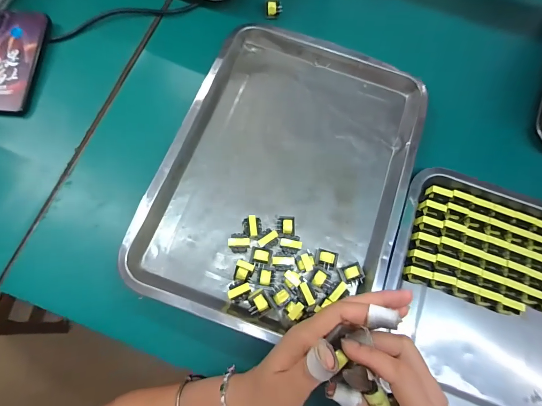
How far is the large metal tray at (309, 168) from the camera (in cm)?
36.9
